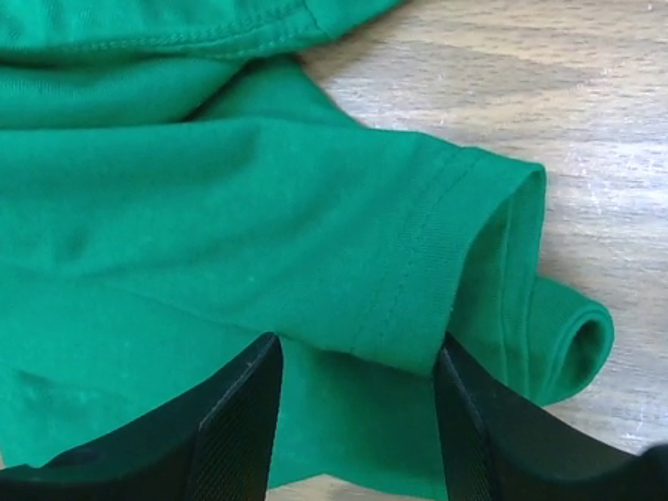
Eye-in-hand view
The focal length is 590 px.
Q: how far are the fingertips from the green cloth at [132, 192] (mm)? 74
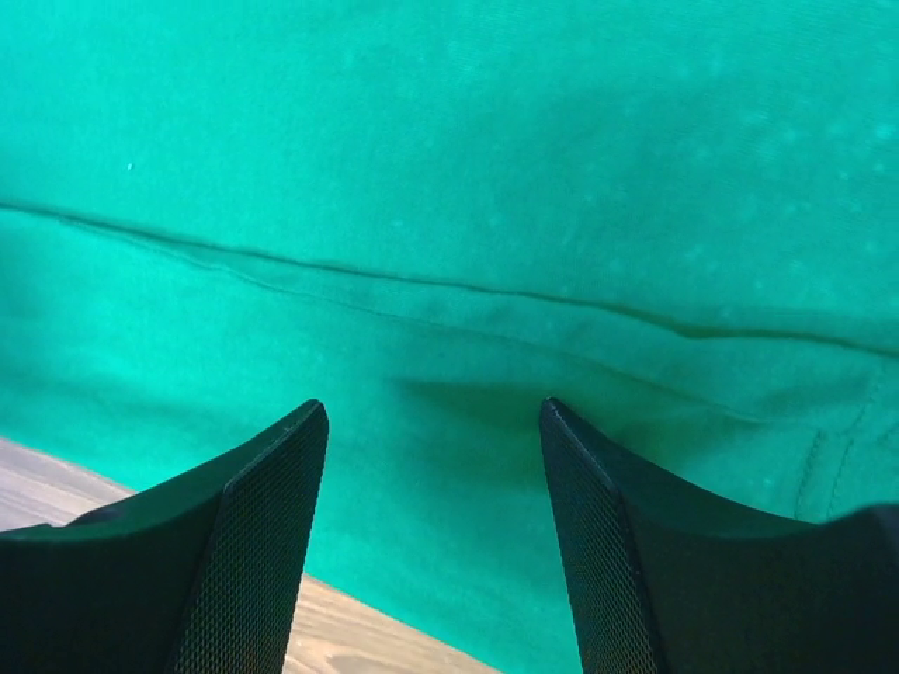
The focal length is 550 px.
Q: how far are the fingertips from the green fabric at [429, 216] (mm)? 53
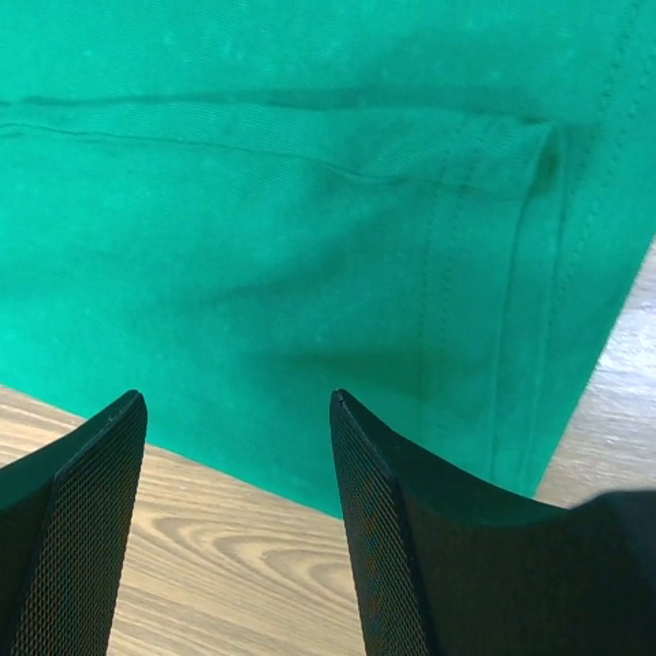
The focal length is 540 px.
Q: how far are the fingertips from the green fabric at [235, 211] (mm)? 58
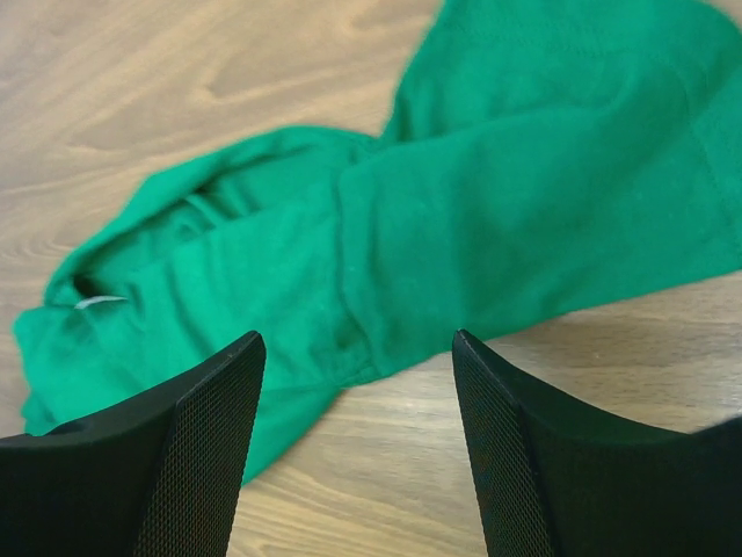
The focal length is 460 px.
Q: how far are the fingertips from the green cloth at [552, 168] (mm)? 93
